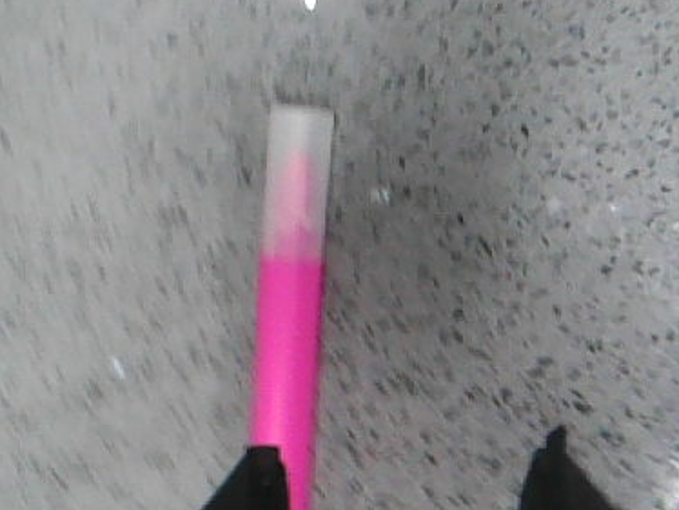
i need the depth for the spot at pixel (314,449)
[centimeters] Approx. 22.4 cm
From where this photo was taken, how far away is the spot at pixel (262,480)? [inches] Approx. 4.0 in
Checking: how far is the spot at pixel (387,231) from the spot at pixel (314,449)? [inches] Approx. 2.3 in
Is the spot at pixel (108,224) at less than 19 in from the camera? Yes
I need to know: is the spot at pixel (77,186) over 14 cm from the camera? Yes
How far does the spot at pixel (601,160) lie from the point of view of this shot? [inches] Approx. 7.8 in
